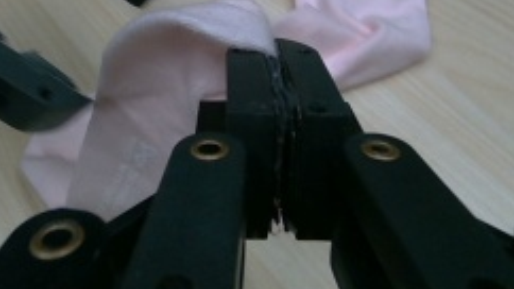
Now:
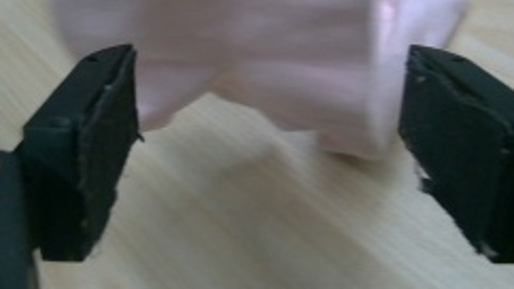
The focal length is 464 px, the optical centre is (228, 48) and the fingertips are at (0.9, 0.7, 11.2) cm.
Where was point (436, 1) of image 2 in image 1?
[407, 36]
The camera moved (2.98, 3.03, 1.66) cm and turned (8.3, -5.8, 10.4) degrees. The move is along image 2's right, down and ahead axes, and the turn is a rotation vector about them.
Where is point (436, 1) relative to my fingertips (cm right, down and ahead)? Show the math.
In image 1: (407, 36)
Lens distortion: small
Without the rotation = (407, 36) rotated by (-8.3, 5.8, -10.4) degrees = (464, 66)
Disparity in y = 66 − 1 = 65 px
Pixels from centre = 66 − 48 = 18 px
Depth = (focal length × move down − pixels from centre × move ahead) ÷ disparity = (464 × 3.03 − 18 × 1.66) ÷ 65 = (1405.92 − 29.88) ÷ 65 = 1376.04 ÷ 65 = 21.2 cm
Right of the camera = (x − centre x) × depth ÷ focal length = (436 − 228) × 21.2 ÷ 464 = 9.5 cm
Down from the camera = (y − centre y) × depth ÷ focal length = (1 − 48) × 21.2 ÷ 464 = -2.1 cm
Offset = (right, down, depth) − fingertips = (9.5, -2.1, 21.2) − (0.9, 0.7, 11.2) = (8.6, -2.8, 10.0) cm
Between the fingers? no
